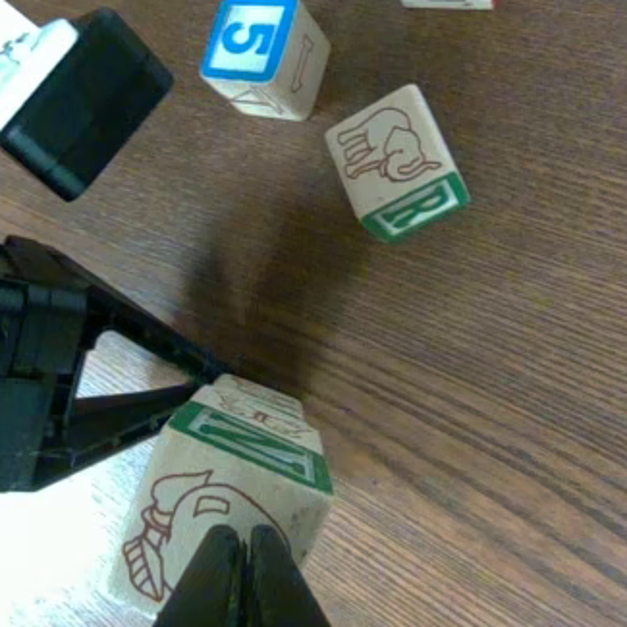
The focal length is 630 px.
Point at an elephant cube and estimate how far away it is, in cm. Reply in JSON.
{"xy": [396, 168], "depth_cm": 18.0}
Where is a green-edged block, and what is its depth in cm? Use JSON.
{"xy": [392, 222], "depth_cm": 19.6}
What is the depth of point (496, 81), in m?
0.200
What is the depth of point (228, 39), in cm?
21.4
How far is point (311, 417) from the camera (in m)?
0.215
